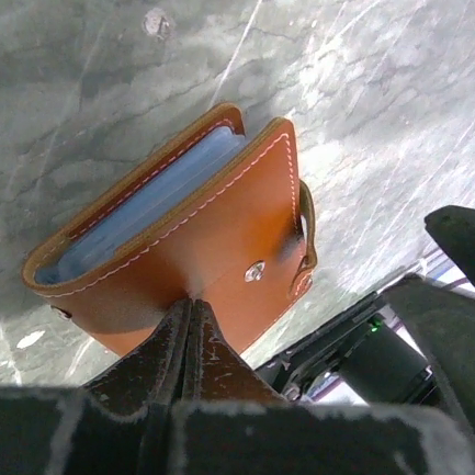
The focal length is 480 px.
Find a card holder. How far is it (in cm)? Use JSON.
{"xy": [198, 233], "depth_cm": 12.6}
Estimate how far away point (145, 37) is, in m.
0.102
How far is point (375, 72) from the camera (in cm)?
17.6
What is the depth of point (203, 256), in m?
0.135
